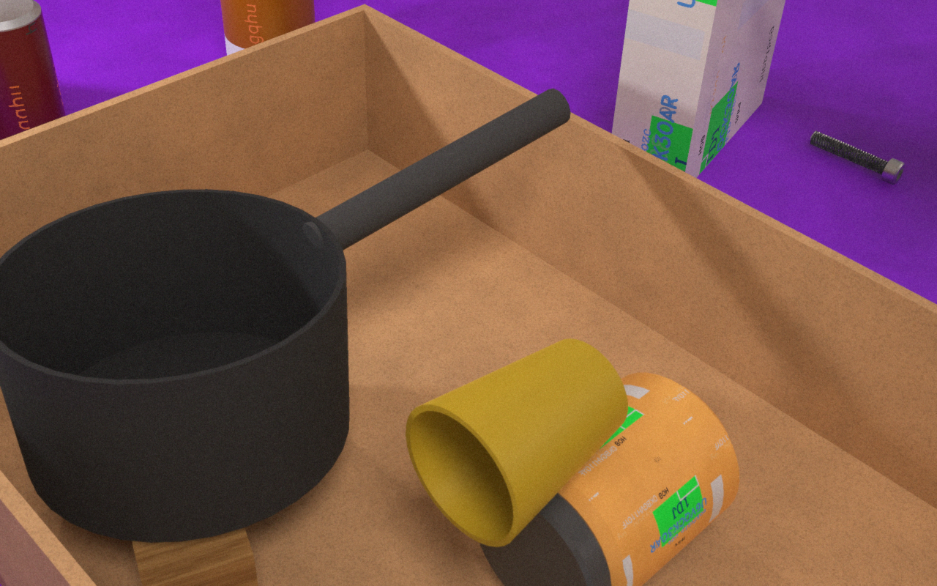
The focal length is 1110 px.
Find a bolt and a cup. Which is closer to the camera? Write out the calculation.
Bolt: at (860, 157), depth: about 86.5 cm
Cup: at (522, 433), depth: about 45.5 cm
Comparison: 45.5 < 86.5
Answer: cup
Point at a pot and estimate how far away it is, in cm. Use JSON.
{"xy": [194, 316], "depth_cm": 64.0}
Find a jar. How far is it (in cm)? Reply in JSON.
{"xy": [629, 497], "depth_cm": 50.9}
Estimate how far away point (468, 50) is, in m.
1.003
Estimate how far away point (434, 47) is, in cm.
75.3
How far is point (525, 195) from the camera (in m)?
0.751
